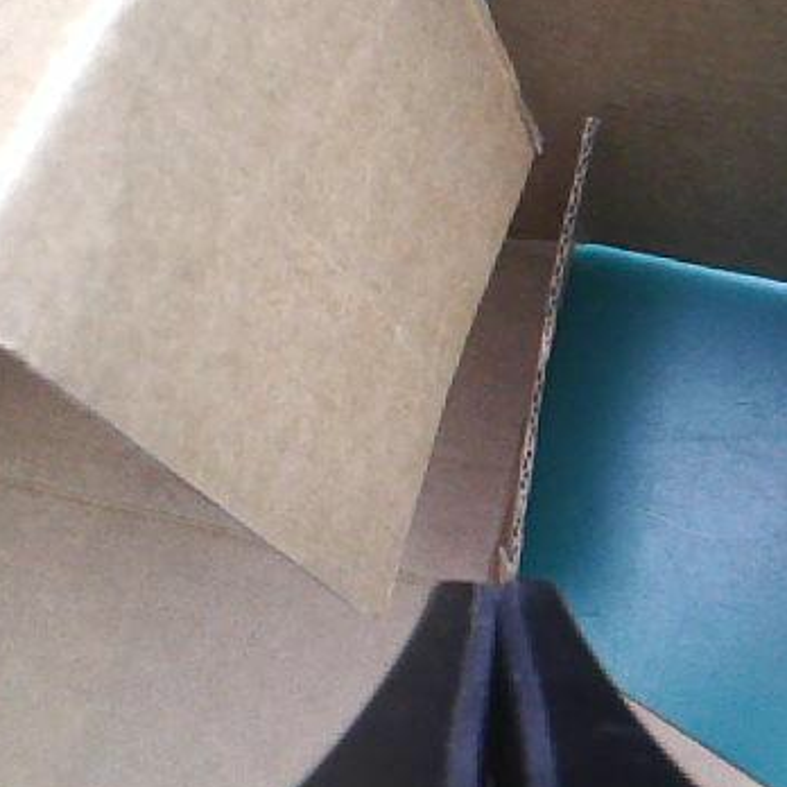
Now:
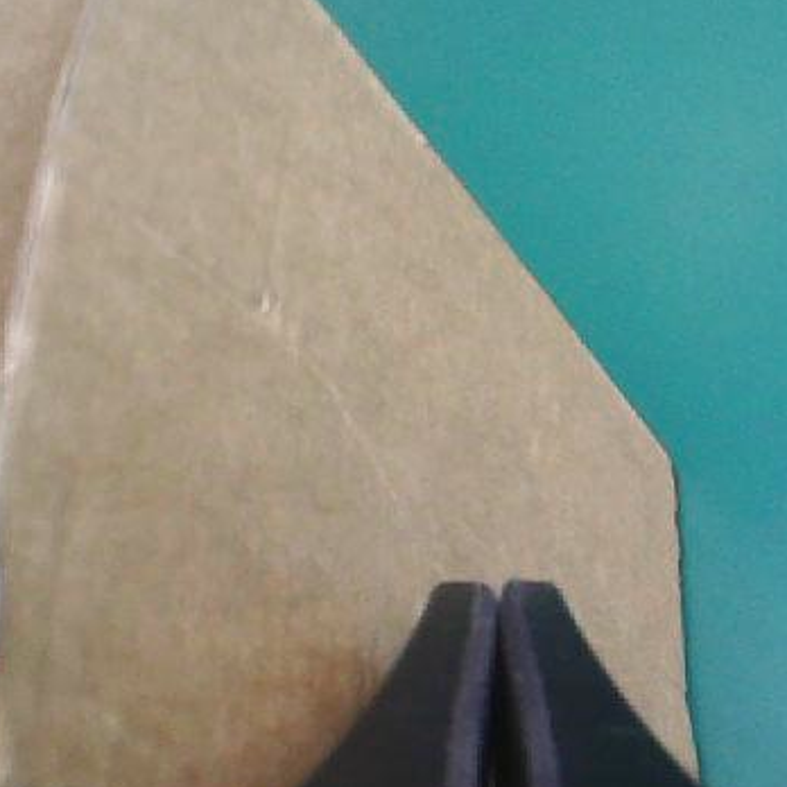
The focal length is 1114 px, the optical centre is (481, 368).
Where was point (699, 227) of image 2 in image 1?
hidden
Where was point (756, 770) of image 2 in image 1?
[727, 464]
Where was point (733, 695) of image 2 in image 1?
[694, 417]
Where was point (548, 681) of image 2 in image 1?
on the gripper
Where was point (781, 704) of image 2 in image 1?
[731, 412]
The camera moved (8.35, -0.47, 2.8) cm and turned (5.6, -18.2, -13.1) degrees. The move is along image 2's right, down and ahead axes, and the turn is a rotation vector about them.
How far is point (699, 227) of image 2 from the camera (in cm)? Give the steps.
Match in image 1: hidden, so can't triangulate
Depth by eye ~ 28.1 cm
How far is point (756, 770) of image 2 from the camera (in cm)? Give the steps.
Match in image 1: (727, 464)
Lens distortion: small
With the camera's turn undone = (727, 464) rotated by (-5.6, 18.2, 13.1) degrees = (1098, 701)
Parallax in x = 1098 - 756 = 342 px
Pixels from centre = 1098 - 481 = 617 px
Depth = (focal length * move right - pixels from centre * move ahead) / parallax = (1114 * 8.35 - 617 * 2.8) / 342 = (9301.9 - 1727.6) / 342 = 7574.3 / 342 = 22.1 cm
